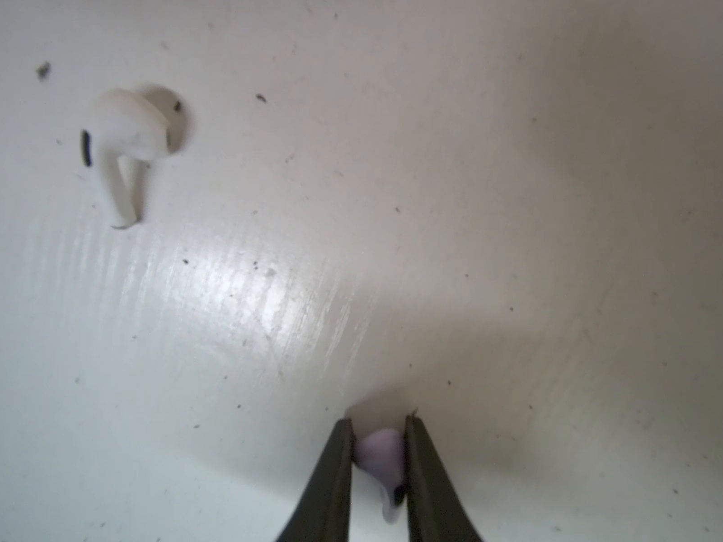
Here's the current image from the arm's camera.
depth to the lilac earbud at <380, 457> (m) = 0.09
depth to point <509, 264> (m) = 0.08
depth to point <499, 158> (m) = 0.08
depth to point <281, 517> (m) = 0.11
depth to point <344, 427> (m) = 0.09
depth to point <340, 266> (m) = 0.09
